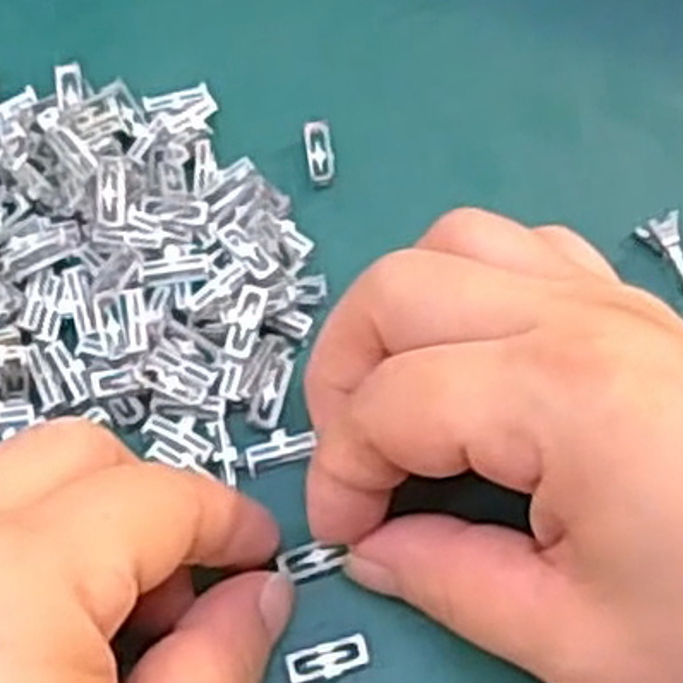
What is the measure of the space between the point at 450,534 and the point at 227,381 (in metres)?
0.063

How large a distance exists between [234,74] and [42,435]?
12.3 cm

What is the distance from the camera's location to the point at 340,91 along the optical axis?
0.971 feet

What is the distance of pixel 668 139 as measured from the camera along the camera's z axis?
292 mm

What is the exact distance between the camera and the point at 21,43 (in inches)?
11.89

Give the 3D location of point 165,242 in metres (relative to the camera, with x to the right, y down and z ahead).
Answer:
(-0.041, -0.023, 0.267)

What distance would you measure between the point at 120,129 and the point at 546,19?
0.115 m

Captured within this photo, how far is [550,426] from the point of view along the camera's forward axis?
19.1 centimetres

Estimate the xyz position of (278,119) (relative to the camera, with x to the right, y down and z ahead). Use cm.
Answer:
(-1.6, -5.6, 29.2)

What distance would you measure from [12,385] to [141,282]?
3.6 centimetres

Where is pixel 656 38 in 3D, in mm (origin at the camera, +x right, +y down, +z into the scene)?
(82, -79, 304)

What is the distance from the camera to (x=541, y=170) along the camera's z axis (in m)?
0.289

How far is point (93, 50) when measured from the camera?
30.2cm

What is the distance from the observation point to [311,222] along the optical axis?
0.921 feet

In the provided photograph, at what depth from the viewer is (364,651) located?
9.30 inches

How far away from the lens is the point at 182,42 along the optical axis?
303 mm
